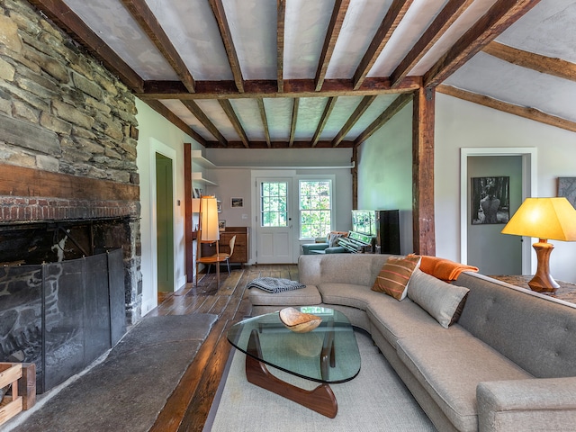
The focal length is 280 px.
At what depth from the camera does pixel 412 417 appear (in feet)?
5.53

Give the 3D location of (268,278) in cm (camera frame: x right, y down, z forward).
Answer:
(-23, 74, 331)

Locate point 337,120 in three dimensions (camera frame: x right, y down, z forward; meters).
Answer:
(0.86, -1.66, 4.81)

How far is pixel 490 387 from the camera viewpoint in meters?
1.16

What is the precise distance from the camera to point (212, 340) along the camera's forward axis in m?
2.75

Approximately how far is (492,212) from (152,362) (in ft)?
15.7

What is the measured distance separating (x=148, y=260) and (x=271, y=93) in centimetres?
253

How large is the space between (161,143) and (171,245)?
155 cm

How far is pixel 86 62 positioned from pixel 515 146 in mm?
4648

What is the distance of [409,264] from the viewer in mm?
2693

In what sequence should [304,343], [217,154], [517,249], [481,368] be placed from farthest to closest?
[217,154] → [517,249] → [304,343] → [481,368]

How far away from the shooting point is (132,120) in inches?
124

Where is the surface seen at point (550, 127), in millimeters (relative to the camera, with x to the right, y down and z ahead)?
(3175, -1073, 3367)

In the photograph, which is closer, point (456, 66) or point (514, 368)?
point (514, 368)

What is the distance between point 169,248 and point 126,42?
2.85 m

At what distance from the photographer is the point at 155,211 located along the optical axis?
3.67 meters

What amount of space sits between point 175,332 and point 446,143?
149 inches

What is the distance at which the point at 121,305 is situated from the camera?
2766 millimetres

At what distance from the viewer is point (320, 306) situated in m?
2.79

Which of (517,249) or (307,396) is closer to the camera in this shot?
(307,396)

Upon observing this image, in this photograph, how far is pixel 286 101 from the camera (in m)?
3.93

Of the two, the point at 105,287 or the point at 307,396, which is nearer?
the point at 307,396

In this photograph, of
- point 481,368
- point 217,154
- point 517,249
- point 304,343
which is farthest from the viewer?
point 217,154
